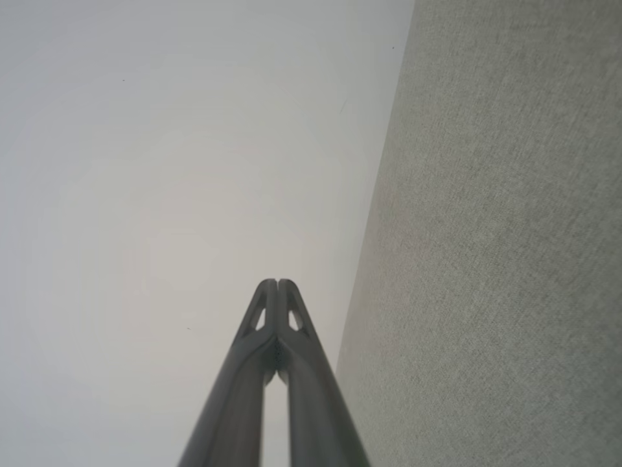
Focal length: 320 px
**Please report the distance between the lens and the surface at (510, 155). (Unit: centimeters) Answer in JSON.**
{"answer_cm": 17.2}

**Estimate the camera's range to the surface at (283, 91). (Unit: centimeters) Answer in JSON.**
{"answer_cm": 47.6}

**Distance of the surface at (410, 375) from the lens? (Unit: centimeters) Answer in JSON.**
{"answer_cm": 27.7}

